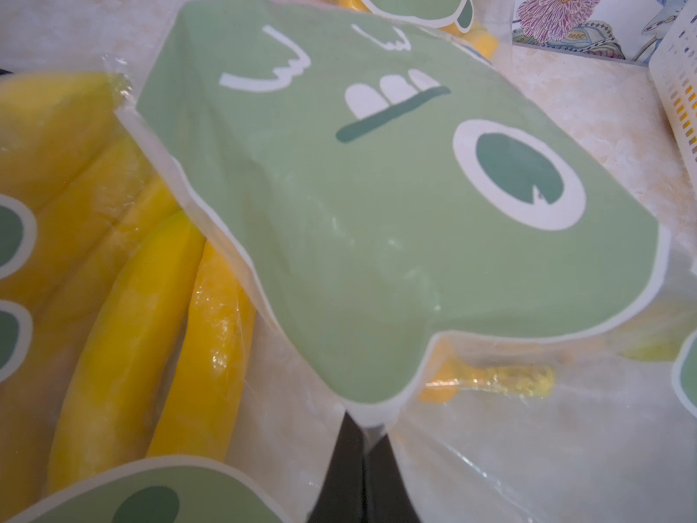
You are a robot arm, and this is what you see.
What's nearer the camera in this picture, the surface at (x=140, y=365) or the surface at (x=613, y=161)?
It's the surface at (x=140, y=365).

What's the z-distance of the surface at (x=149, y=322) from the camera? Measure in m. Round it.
The surface at (x=149, y=322) sits about 0.15 m away.

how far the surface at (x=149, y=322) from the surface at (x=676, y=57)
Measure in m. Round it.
roughly 0.54 m

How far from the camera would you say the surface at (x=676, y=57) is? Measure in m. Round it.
That's 0.30 m.

